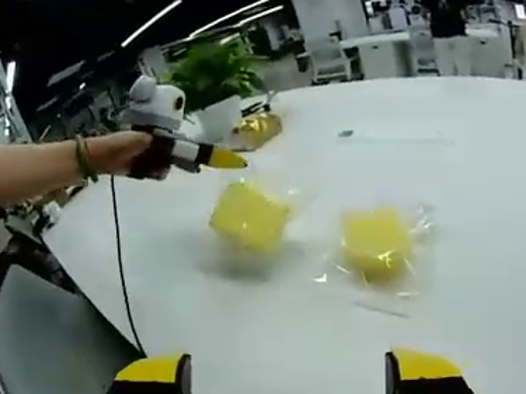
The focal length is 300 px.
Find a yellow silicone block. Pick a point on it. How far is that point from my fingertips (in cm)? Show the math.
Where the fingertips would meet: pixel (311, 348), depth ≈ 12.8 cm
Yellow silicone block: pixel (248, 216), depth ≈ 39.5 cm
Forward = object depth - fingertip depth = 39.5 - 12.8 = 26.7 cm
Right of the fingertips ≈ -6.2 cm
Down from the fingertips ≈ -7.0 cm
Straight-line distance = √(forward² + right² + down²) = √(26.7² + (-6.2)² + (-7.0)²) = 28.3 cm
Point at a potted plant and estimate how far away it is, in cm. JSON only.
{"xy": [215, 73], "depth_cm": 79.6}
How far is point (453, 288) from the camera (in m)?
0.270
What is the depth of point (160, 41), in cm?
436.6
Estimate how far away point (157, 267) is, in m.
0.474
